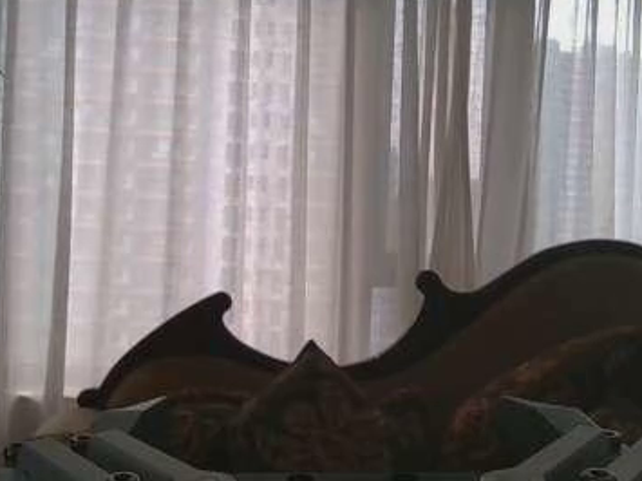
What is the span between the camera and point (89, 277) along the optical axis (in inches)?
92.04

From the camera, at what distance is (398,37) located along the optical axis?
8.166ft

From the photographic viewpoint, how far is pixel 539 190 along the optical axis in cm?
257.8

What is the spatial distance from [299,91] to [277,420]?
4.285 ft

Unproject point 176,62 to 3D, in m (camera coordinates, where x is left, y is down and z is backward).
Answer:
(0.490, -0.603, -2.380)

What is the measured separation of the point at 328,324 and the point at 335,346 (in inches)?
3.12

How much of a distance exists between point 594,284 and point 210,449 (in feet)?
3.578

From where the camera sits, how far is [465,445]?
159.2 centimetres

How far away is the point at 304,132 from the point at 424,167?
1.426 feet

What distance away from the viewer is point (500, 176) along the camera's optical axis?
255.4 centimetres

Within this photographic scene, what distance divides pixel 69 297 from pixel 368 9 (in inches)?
55.62

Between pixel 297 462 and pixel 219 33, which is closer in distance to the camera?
pixel 297 462

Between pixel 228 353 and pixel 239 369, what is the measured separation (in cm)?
6.2

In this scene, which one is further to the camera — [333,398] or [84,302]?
[84,302]

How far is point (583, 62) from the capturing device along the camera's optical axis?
2.604 metres

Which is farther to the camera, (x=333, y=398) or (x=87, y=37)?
(x=87, y=37)

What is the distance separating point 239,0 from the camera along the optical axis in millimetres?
2411

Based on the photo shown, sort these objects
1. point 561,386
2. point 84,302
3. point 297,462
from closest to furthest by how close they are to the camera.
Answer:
1. point 297,462
2. point 561,386
3. point 84,302

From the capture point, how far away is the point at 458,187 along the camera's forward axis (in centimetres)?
249.7

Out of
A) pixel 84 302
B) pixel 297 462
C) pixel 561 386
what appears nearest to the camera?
pixel 297 462

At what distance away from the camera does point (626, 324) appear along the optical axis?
73.08 inches

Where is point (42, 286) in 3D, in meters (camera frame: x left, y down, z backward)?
(0.925, 0.151, -2.317)

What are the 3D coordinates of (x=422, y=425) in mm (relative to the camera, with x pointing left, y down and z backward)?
(-234, 432, -1661)
